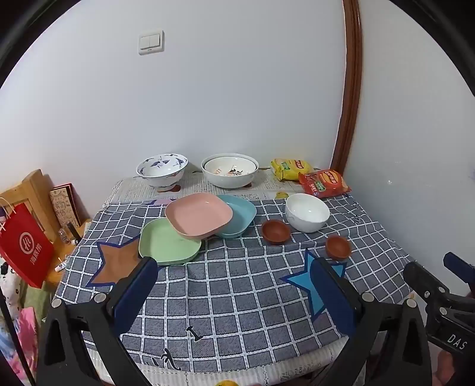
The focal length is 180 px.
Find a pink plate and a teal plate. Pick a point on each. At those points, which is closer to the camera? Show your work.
Pink plate: at (198, 215), depth ≈ 44.3 cm
Teal plate: at (245, 210), depth ≈ 49.6 cm
Depths: 44.3 < 49.6
Closer to the camera: pink plate
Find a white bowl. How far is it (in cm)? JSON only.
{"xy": [307, 213], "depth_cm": 48.6}
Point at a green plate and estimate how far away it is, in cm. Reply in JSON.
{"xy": [160, 243], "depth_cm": 40.1}
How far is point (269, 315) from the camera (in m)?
0.279
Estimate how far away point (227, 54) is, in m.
0.471
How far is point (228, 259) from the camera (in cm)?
36.7
